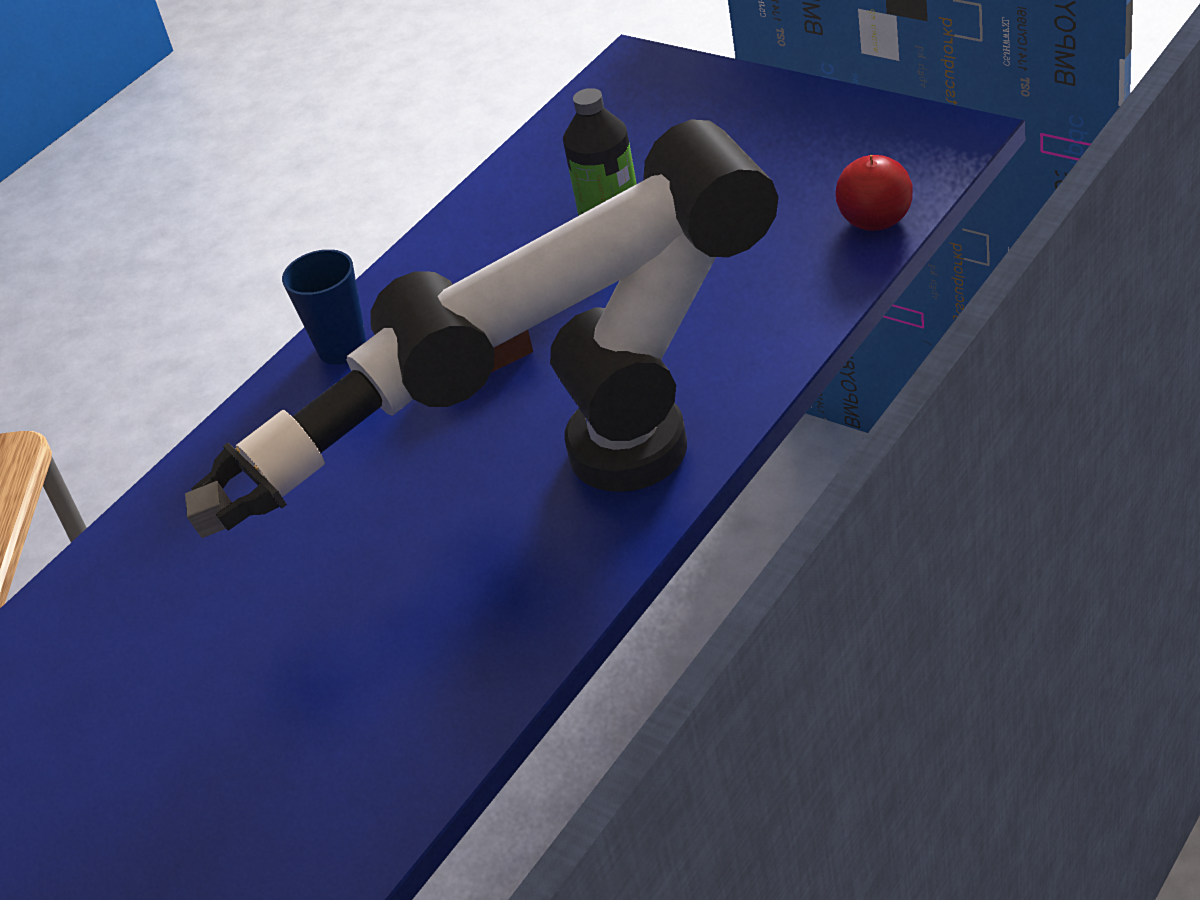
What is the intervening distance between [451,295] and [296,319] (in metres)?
1.804

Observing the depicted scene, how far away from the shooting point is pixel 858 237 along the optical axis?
198.4cm

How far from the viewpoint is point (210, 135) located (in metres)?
3.935

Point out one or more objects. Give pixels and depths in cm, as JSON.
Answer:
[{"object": "bottle", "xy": [597, 152], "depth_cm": 198.3}]

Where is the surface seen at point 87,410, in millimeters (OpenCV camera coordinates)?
(-889, -69, 3332)

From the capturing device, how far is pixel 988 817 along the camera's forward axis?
5.344 feet

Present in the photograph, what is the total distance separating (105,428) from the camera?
10.787 feet

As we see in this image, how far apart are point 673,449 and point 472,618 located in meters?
0.244

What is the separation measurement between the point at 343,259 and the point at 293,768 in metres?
0.576

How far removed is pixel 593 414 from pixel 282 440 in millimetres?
272

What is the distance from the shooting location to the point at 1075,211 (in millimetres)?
1374

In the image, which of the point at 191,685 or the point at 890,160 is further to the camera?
the point at 890,160

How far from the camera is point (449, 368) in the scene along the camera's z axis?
1.671 meters

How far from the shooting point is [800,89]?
2.203 meters

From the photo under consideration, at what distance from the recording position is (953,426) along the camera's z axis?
1297 millimetres

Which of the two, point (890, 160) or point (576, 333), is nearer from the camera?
point (576, 333)

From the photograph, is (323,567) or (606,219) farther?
(323,567)

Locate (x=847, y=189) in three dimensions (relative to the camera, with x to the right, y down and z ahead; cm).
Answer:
(25.1, -26.5, 195.0)
